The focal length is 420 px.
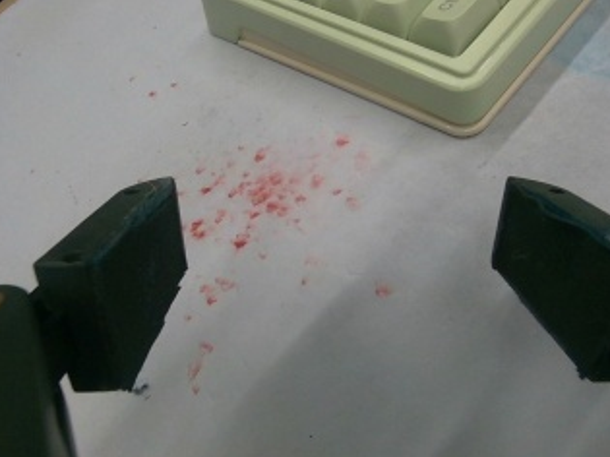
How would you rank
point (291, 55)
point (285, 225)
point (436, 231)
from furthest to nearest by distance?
point (291, 55) → point (285, 225) → point (436, 231)

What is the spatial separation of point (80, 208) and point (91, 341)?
131mm

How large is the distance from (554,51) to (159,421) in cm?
17.0

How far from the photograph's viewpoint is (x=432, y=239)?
4.73 inches

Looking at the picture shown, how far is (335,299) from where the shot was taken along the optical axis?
0.400 ft

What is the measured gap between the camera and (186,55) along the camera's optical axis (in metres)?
0.213

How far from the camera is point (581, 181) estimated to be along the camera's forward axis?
11.3 centimetres

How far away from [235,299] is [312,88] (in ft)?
0.293

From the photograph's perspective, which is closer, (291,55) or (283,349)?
(283,349)

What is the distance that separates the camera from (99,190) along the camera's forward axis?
18.5cm

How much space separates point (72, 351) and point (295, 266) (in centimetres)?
7.1

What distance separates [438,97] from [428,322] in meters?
0.066

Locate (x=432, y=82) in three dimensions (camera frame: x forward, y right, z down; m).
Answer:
(0.122, 0.037, -0.043)

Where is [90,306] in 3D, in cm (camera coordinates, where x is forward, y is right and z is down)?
(7.0, -3.5, 1.3)

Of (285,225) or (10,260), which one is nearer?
(285,225)

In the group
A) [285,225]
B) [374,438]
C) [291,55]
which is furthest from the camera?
[291,55]

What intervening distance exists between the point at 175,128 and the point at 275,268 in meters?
0.091

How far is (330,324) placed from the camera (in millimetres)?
119

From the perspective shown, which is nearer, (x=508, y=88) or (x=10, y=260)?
(x=508, y=88)

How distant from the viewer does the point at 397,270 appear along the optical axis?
119 millimetres

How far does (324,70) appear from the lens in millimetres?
162

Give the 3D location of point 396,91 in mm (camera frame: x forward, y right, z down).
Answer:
(139, 30, -45)

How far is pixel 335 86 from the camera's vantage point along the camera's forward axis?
16.2 centimetres
